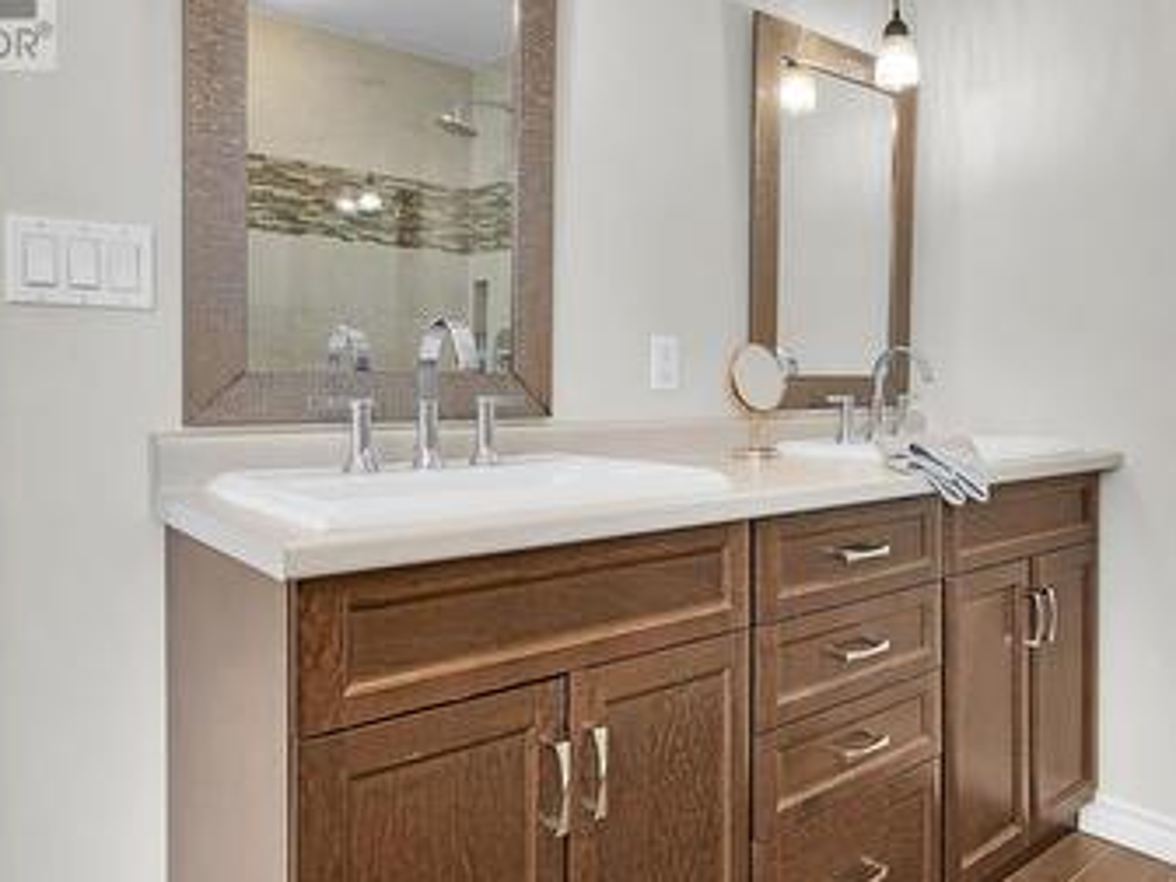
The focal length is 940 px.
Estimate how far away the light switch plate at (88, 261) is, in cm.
126.9
